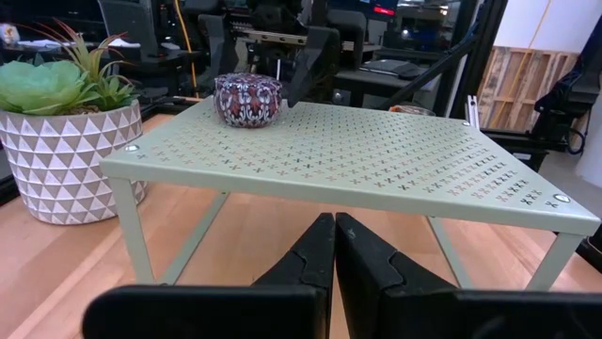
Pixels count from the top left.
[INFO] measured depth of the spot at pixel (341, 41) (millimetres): 307
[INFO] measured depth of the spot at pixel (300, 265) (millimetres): 67
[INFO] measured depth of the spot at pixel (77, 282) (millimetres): 266
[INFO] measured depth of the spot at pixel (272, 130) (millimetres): 265
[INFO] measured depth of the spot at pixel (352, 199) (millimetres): 186
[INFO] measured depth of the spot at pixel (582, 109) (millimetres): 718
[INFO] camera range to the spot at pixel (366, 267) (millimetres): 67
